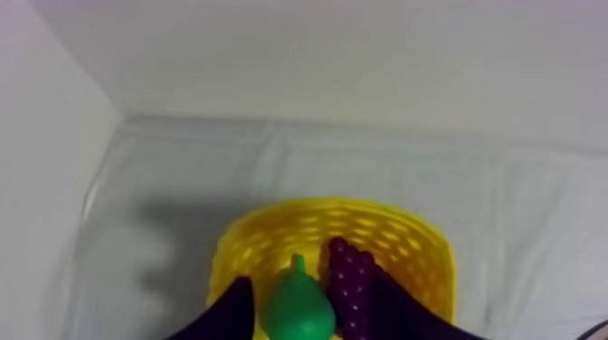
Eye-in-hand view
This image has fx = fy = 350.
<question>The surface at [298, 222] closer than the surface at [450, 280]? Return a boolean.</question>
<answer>false</answer>
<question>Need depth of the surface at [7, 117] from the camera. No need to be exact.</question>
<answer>Somewhere near 11 inches.</answer>
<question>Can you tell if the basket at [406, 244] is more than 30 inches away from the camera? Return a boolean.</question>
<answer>false</answer>
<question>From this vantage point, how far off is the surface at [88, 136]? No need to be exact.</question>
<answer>That's 17 inches.</answer>
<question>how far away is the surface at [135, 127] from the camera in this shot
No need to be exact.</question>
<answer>It's 18 inches away.</answer>
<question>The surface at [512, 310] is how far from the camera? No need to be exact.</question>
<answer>13 inches.</answer>
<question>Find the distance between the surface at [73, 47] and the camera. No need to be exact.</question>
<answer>The surface at [73, 47] sits about 14 inches away.</answer>
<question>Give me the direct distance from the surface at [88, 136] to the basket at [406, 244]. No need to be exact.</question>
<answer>They're about 17 inches apart.</answer>
